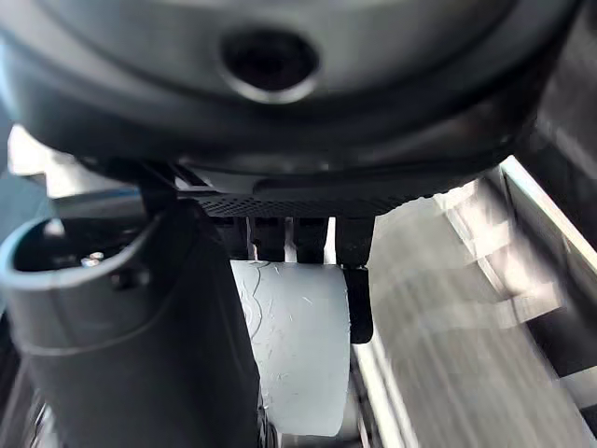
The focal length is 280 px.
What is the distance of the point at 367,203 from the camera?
0.085m

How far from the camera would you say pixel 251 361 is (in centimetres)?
7.5

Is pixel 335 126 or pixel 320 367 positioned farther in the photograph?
pixel 320 367

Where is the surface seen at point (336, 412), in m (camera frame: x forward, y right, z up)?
(0.112, 0.015, -0.070)

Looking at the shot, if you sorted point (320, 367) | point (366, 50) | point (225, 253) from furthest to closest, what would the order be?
point (320, 367) > point (225, 253) > point (366, 50)

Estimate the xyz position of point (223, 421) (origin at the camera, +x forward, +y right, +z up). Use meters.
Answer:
(0.063, -0.016, -0.042)

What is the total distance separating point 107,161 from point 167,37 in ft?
0.077

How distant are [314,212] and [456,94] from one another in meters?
0.050

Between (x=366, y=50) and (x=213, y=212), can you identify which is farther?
(x=213, y=212)

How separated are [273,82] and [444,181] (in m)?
0.042

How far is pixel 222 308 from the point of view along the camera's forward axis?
6.2cm

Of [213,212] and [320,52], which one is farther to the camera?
[213,212]

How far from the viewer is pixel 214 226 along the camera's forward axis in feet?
0.209

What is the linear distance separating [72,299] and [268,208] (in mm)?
52

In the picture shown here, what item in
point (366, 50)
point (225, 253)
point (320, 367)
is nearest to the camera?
point (366, 50)

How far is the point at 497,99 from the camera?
50 mm

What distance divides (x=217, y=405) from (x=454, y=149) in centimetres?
7.2

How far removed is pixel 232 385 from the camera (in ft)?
0.213

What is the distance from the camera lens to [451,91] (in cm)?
4.7

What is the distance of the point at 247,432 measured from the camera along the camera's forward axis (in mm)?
71

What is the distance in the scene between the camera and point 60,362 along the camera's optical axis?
0.046 m

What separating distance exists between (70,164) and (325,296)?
97 millimetres

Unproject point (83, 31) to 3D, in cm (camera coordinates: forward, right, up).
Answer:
(3.9, -2.9, 2.8)
